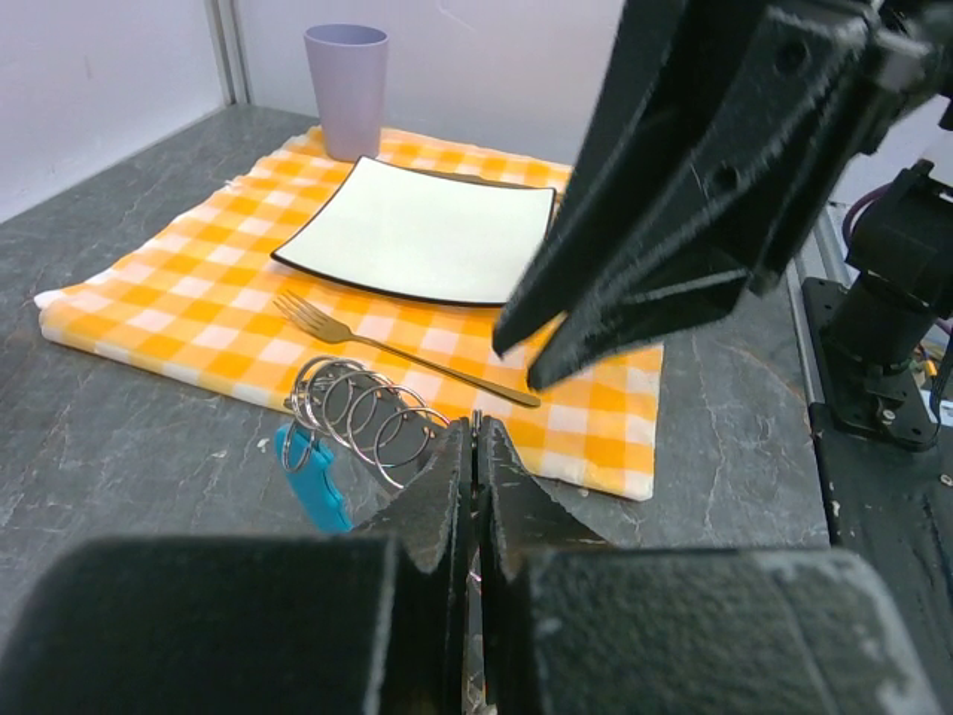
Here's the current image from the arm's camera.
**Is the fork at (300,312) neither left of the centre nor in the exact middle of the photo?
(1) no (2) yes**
(1)

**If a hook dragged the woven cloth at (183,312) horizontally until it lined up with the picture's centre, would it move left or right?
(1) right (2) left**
(1)

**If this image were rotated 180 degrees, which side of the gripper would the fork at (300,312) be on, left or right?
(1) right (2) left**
(1)

